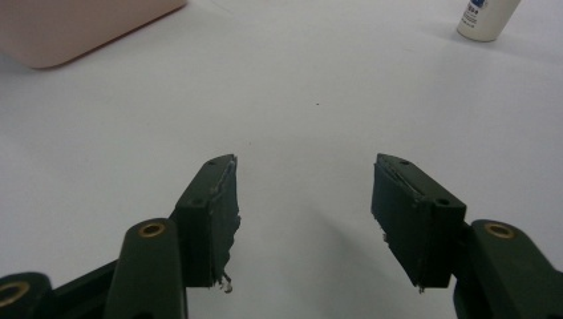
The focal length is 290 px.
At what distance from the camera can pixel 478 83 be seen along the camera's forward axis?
193 mm

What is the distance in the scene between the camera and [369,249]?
12.1 cm

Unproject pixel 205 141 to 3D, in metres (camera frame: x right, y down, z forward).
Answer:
(-0.041, -0.010, 0.158)

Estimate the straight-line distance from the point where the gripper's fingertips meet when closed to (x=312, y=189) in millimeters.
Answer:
29

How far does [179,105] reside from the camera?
17.6cm

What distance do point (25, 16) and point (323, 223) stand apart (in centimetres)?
20.6

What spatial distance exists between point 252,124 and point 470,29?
7.49 inches

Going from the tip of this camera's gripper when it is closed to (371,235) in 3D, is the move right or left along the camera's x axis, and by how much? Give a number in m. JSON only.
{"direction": "right", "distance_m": 0.030}

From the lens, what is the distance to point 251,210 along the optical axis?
132 mm

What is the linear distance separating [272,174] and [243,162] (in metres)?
0.017

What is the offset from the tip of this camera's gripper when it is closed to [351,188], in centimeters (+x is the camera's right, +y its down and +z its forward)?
(2.5, 0.7, 2.8)

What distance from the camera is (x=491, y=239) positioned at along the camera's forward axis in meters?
0.061

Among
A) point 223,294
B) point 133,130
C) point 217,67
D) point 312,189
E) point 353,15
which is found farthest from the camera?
point 353,15

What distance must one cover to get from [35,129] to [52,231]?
7.3 cm

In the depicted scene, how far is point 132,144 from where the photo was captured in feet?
0.511

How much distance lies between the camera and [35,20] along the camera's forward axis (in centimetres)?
17.2

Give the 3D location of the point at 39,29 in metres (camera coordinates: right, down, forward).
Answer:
(-0.149, -0.079, 0.176)

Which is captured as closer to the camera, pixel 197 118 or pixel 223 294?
pixel 223 294

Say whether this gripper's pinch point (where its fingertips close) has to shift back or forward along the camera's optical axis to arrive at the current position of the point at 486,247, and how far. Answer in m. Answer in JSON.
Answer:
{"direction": "back", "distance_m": 0.053}

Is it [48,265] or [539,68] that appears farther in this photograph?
[539,68]

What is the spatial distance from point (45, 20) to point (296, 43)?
0.533 feet

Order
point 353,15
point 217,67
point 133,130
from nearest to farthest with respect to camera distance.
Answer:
point 133,130 → point 217,67 → point 353,15

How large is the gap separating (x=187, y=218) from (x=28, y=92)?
188 mm

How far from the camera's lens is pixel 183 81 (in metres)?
0.190

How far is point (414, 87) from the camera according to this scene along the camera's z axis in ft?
0.621

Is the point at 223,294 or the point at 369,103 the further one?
the point at 369,103

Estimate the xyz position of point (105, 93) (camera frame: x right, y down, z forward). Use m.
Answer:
(-0.111, -0.042, 0.182)
